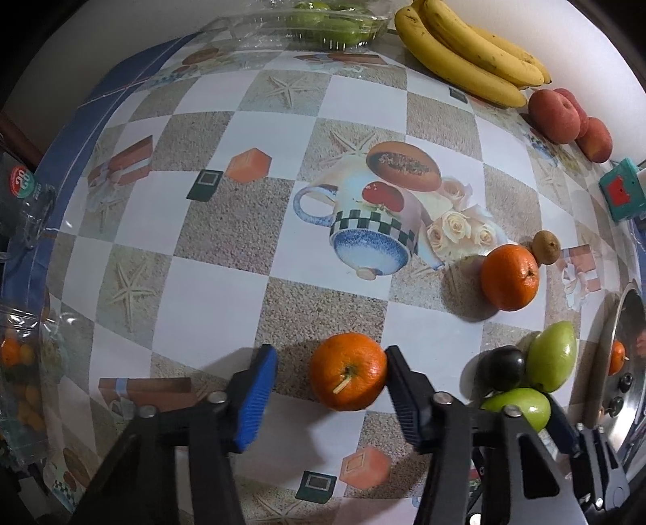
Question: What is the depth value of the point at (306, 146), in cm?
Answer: Depth: 14.8 cm.

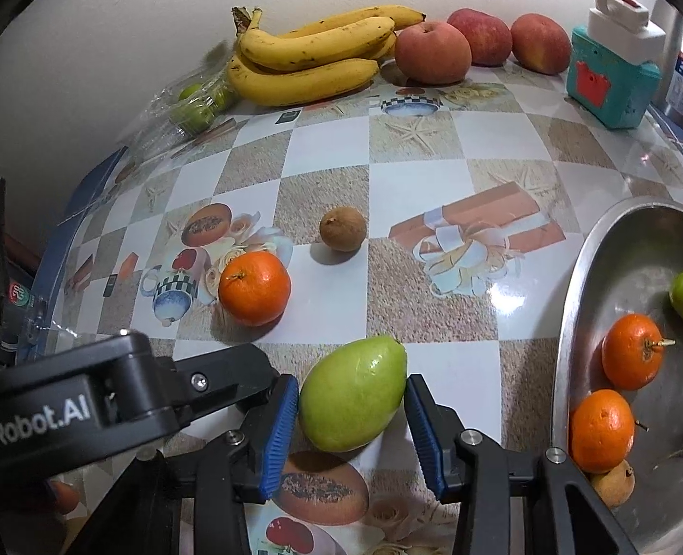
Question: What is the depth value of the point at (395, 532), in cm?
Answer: Depth: 9.7 cm.

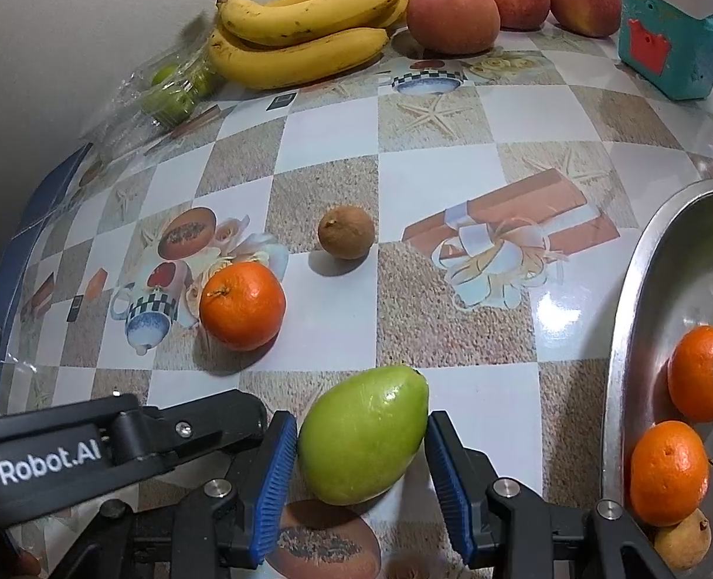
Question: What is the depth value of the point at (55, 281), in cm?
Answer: Depth: 27.1 cm.

